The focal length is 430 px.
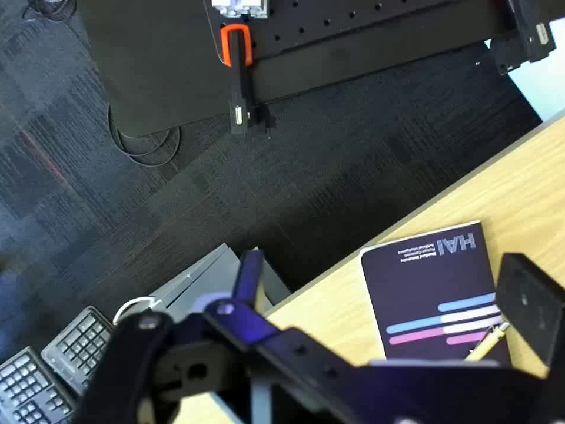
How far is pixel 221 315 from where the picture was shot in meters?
0.112

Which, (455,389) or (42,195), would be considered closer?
(455,389)

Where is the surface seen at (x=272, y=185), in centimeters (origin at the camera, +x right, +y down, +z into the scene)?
(-3.1, -8.1, 133.2)

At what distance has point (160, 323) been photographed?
0.108m

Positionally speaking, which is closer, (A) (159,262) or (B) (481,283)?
(B) (481,283)

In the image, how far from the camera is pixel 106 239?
1.476 m

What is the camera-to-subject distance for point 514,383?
0.088 m

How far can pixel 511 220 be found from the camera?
0.458 m

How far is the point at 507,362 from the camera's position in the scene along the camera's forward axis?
480 millimetres

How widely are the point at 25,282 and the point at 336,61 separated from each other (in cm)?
152.3

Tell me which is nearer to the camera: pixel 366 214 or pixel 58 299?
pixel 366 214

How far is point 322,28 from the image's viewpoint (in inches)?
17.78

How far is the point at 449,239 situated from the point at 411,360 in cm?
15.1

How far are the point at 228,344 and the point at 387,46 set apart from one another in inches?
16.41

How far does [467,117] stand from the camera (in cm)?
119.2

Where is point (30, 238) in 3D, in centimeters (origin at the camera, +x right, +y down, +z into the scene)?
(-86.2, 9.2, 152.5)

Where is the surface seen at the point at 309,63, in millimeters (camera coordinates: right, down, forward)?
(30, -160, 465)

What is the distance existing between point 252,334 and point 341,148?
1.200 metres

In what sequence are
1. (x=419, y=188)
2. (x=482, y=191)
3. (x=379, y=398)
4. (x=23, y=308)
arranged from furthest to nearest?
(x=23, y=308)
(x=419, y=188)
(x=482, y=191)
(x=379, y=398)

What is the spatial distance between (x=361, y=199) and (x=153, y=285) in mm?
756

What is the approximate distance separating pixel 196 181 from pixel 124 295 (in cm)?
49.4

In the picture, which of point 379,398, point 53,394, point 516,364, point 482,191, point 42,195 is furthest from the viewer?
point 42,195

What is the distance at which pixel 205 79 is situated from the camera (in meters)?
0.488
